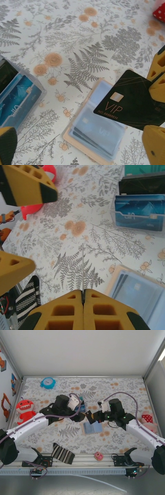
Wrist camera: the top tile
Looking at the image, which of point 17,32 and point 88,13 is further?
point 88,13

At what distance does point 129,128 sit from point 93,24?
0.300 metres

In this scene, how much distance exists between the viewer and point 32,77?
0.254m

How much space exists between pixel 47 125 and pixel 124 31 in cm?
34.6

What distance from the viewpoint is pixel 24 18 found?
35.8cm

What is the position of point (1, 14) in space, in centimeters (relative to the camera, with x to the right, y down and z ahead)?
(-21.5, -18.3, 34.9)

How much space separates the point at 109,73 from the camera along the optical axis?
1.119 feet

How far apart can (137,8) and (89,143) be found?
0.471 metres

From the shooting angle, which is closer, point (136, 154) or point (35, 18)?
point (136, 154)

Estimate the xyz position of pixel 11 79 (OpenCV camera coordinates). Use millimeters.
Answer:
(-129, -6, 240)

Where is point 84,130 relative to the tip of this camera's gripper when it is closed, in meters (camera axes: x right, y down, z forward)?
(0.005, 0.058, 0.170)

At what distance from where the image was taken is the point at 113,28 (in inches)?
16.26

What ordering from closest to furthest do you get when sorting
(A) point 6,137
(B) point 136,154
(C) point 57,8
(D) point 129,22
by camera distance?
1. (A) point 6,137
2. (B) point 136,154
3. (C) point 57,8
4. (D) point 129,22

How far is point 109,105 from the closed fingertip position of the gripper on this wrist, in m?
0.051

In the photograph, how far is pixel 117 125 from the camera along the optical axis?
28.7cm

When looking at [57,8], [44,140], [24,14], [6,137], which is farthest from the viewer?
[57,8]

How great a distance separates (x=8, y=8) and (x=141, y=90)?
1.346ft

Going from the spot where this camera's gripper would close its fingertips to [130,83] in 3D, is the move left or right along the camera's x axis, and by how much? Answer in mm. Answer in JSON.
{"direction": "right", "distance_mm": 45}

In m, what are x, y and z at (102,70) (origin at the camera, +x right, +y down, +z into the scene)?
(0.049, -0.029, 0.340)

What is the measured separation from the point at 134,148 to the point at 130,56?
0.231m

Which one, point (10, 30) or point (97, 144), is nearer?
point (97, 144)

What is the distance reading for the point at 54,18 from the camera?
38.1cm

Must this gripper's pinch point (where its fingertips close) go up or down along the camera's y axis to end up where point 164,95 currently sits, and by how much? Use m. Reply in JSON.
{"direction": "up", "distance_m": 0.024}

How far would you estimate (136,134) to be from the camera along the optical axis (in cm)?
29.0

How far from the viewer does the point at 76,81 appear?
1.027 ft

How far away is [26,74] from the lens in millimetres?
246

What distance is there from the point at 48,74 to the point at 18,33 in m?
0.140
